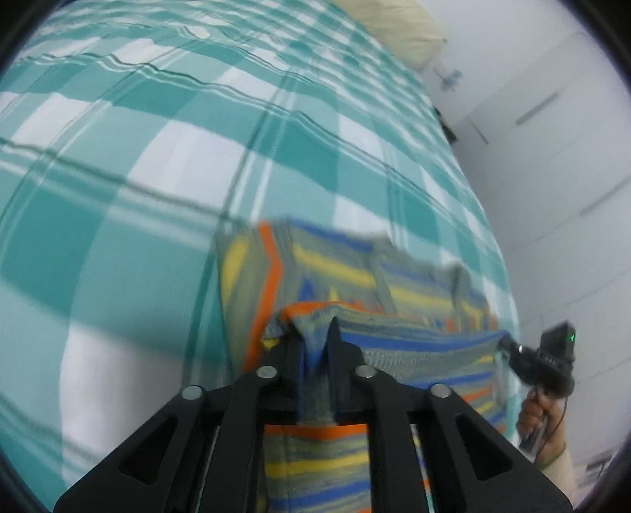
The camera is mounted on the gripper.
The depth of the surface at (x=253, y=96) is 20.6 cm.
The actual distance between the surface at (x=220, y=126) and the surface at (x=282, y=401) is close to 19.2 cm.
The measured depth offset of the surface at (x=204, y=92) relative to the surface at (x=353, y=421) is 10.6 cm.
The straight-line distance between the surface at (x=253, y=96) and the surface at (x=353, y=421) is 27.3 cm.
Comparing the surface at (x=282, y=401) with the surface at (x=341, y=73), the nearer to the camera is the surface at (x=282, y=401).
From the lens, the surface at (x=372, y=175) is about 25.4 cm away.
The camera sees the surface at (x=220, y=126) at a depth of 16.5 cm.
